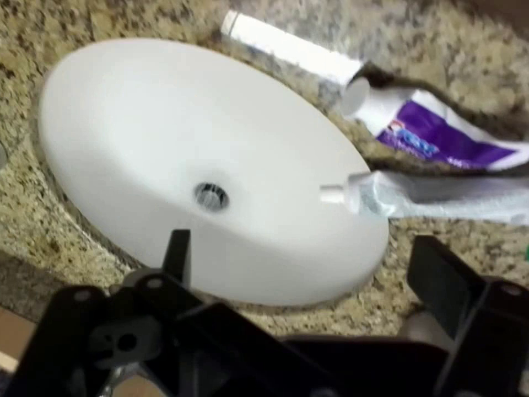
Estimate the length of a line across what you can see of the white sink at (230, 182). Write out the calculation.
Physical size ≈ 40.2 cm
Endpoints: (41, 89), (383, 257)
Size in the image = √((383 - 41)² + (257 - 89)²) = 381 px
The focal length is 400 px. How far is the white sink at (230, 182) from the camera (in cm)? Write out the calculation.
Depth = focal length × physical size / size in the image = 400 × 40.2 / 381 = 42.2 cm
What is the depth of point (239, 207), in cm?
45.3
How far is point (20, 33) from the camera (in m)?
0.394
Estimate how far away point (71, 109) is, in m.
0.438
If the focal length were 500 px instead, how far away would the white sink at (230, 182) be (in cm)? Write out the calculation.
Depth = focal length × physical size / size in the image = 500 × 40.2 / 381 = 52.8 cm
